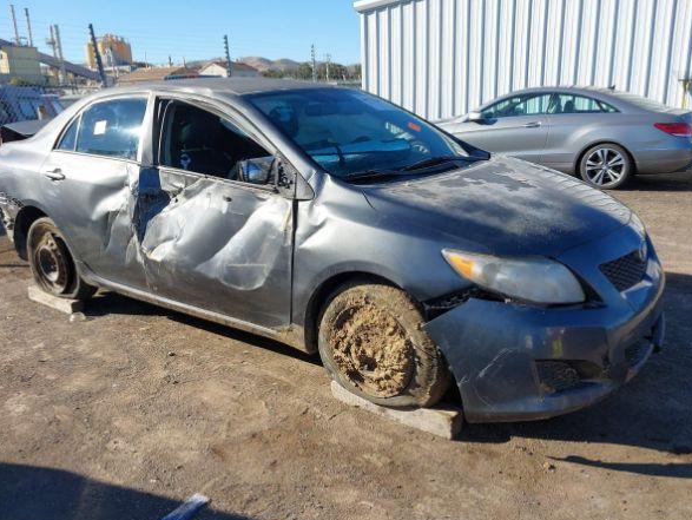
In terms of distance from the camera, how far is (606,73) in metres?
11.4

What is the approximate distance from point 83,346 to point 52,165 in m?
1.34

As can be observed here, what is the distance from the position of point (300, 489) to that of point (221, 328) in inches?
74.9

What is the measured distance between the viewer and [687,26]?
34.9ft

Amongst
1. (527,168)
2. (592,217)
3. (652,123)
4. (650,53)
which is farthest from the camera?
(650,53)

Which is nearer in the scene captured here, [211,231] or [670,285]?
[211,231]

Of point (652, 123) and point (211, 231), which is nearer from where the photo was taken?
point (211, 231)

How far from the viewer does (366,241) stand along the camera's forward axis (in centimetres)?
287

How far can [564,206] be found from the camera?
3.06m

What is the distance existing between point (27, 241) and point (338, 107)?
2818mm

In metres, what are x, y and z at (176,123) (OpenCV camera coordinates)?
(-1.06, -0.86, 3.82)

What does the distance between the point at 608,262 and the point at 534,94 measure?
265 inches

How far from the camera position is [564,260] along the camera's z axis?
2641mm

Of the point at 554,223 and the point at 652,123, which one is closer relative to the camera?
the point at 554,223

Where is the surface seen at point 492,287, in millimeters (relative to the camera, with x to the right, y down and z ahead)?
(622, 116, 2610)

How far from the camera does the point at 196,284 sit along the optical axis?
3610 mm

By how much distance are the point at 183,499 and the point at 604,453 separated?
1.87 metres

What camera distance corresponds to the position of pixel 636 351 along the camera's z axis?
9.32 ft

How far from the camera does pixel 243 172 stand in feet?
11.0

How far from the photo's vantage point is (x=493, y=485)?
2.59 m

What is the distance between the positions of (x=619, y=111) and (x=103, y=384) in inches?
287

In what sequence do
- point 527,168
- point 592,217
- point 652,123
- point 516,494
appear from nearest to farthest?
point 516,494
point 592,217
point 527,168
point 652,123

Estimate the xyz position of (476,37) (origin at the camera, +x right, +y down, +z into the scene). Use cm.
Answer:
(263, -448, 1236)
